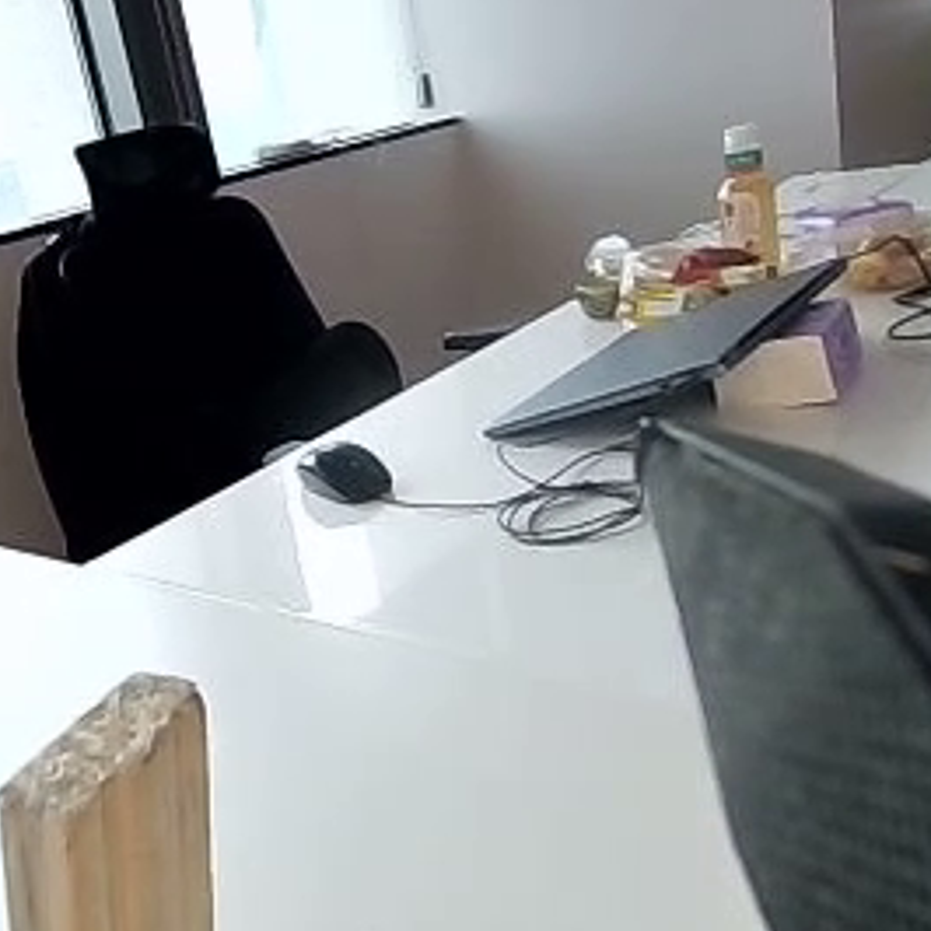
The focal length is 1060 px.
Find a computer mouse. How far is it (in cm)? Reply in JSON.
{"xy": [348, 474], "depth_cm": 89.0}
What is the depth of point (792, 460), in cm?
8.3
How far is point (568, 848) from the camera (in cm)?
45.3
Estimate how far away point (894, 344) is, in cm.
98.6
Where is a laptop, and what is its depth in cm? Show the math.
Pixel: (652, 365)
Opposite edges: (496, 440), (837, 277)
Span in the image = √((837 - 496)² + (440 - 277)²) = 378 px
Physical span ≈ 34.3 cm
Depth = focal length · physical span / span in the image = 1060 · 34.3 / 378 = 96.2 cm
